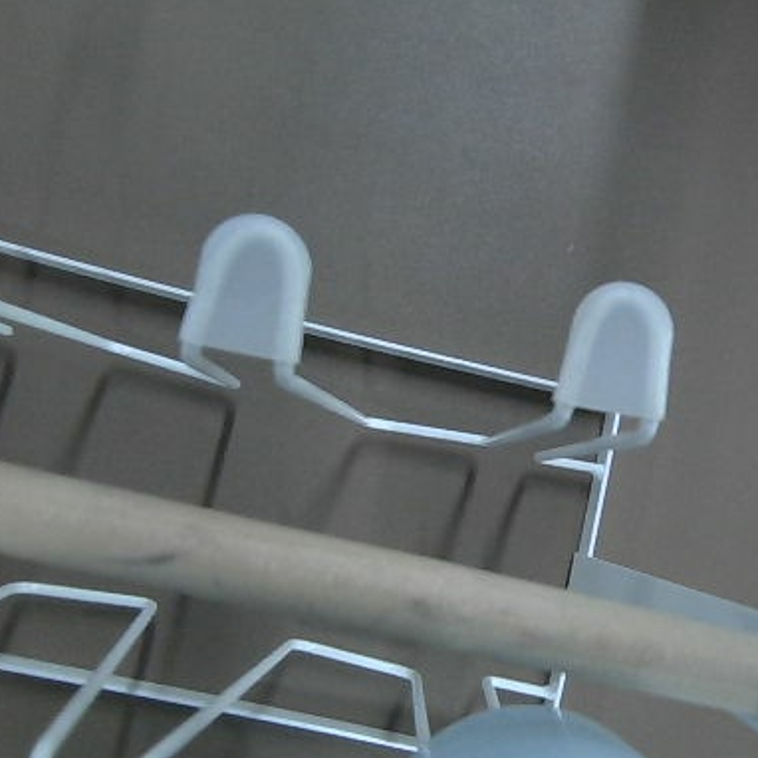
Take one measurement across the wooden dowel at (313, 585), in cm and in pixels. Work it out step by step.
Actual size ≈ 1.3 cm
Edges: (307, 617), (325, 536)
Size in pixels = √((325 − 307)² + (617 − 536)²) = 83 px
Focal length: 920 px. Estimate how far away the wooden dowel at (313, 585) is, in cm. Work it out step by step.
Distance from the camera = focal length × actual size ÷ size in pixels = 920 × 1.3 ÷ 83 = 14.4 cm
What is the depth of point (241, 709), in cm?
29.9
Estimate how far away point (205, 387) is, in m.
0.31
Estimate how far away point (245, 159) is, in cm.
31.9
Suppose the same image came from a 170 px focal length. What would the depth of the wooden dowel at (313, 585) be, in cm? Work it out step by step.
Distance from the camera = focal length × actual size ÷ size in pixels = 170 × 1.3 ÷ 83 = 2.7 cm
